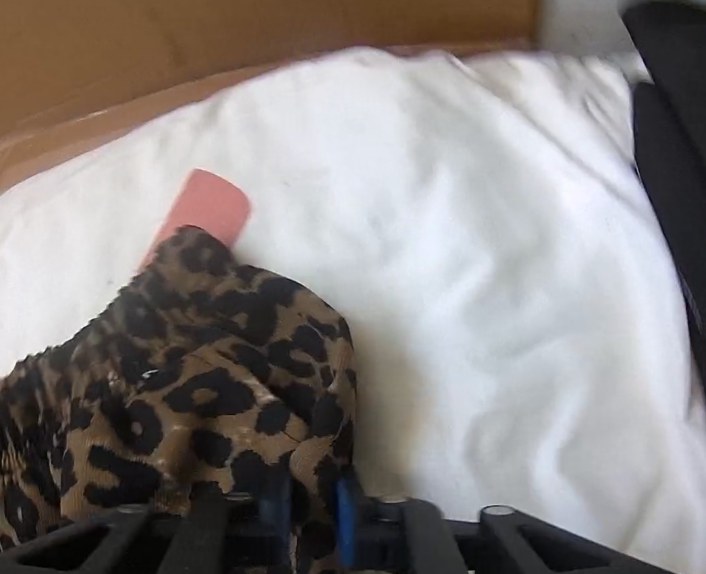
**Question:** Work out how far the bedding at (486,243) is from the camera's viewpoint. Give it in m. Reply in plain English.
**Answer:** Along the camera's viewing axis, the bedding at (486,243) is 0.197 m out.

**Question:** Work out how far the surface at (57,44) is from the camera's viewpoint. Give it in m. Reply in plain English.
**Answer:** Along the camera's viewing axis, the surface at (57,44) is 0.269 m out.

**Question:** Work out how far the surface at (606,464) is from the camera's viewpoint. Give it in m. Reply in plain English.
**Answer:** Along the camera's viewing axis, the surface at (606,464) is 0.153 m out.

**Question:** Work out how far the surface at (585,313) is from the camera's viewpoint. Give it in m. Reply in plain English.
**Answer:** Along the camera's viewing axis, the surface at (585,313) is 0.181 m out.

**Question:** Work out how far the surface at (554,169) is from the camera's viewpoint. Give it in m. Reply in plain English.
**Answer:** Along the camera's viewing axis, the surface at (554,169) is 0.206 m out.

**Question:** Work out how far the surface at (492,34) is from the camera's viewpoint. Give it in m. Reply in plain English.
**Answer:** Along the camera's viewing axis, the surface at (492,34) is 0.268 m out.

